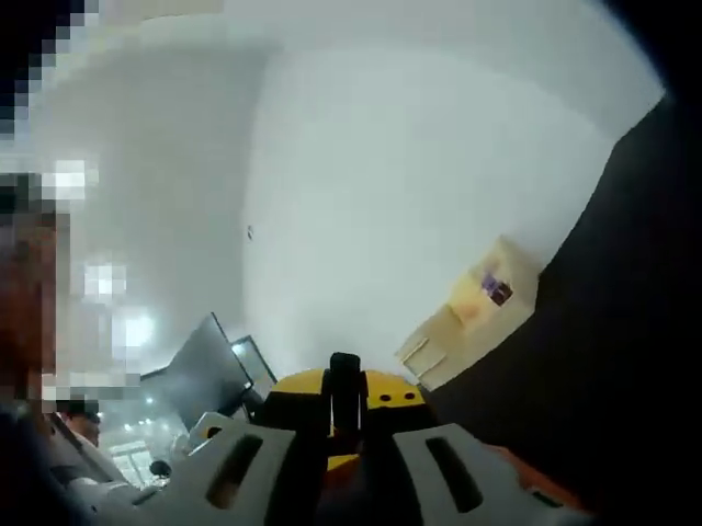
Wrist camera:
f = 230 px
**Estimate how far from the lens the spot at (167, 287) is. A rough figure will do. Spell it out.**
one hundred sixty-eight centimetres

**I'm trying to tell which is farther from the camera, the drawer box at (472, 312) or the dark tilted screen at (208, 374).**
the dark tilted screen

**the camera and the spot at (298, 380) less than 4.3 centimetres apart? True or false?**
false

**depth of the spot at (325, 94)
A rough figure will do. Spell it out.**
seventy-seven centimetres

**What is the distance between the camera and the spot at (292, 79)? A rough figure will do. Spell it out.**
eighty-eight centimetres

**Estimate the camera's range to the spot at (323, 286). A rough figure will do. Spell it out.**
one hundred twelve centimetres

